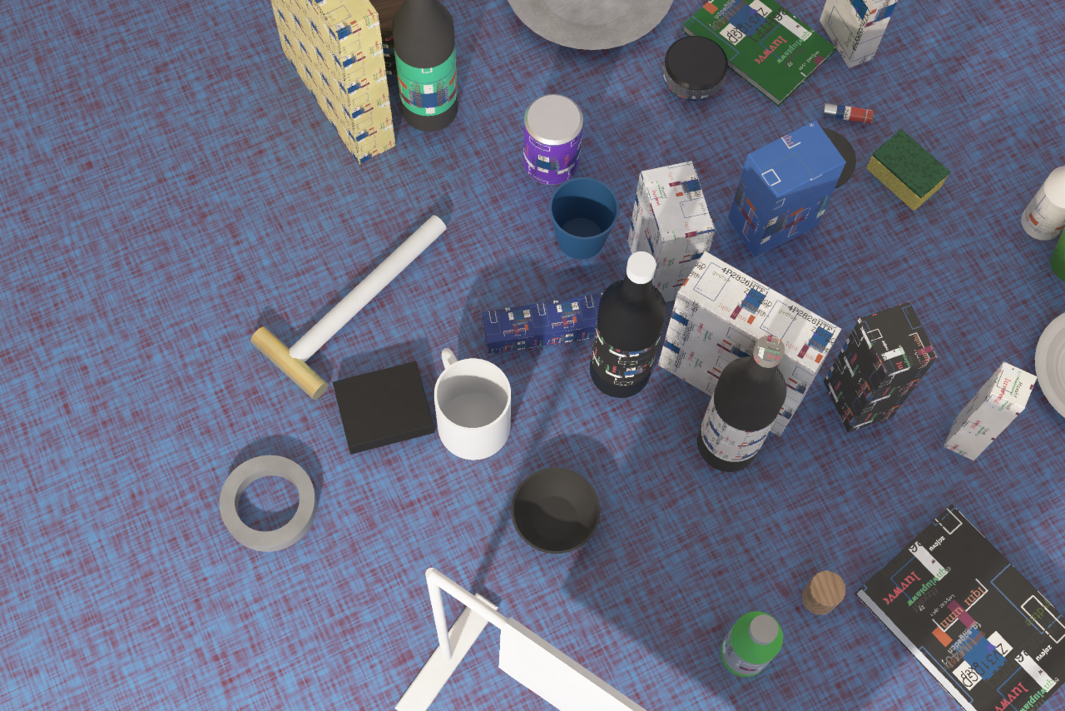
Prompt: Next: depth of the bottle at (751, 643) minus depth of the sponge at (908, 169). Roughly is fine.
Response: -0.3 metres

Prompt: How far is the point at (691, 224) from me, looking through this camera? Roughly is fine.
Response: 1.7 metres

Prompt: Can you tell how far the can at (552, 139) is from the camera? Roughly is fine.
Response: 1.8 metres

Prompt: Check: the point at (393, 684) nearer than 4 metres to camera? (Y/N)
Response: Y

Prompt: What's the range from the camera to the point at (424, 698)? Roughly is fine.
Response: 1.6 metres

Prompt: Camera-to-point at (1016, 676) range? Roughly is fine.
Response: 1.6 metres

